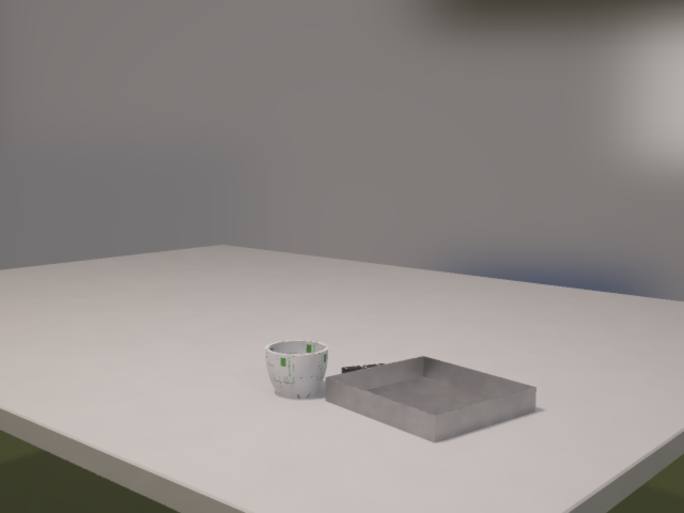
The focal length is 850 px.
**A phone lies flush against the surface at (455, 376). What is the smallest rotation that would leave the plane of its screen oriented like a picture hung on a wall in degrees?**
roughly 0 deg

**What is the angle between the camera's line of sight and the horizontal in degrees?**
roughly 8 deg

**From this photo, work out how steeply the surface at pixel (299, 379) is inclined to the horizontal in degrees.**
roughly 75 deg

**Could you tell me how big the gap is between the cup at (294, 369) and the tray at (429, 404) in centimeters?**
roughly 1.2 centimetres

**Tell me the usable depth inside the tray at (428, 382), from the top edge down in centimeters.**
roughly 2.7 centimetres

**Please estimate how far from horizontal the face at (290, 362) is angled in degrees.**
roughly 87 deg

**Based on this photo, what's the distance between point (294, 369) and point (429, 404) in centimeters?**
roughly 16.1 centimetres

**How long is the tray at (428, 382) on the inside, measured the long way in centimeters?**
roughly 17.5 centimetres

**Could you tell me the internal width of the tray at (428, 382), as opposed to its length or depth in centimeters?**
roughly 15.7 centimetres

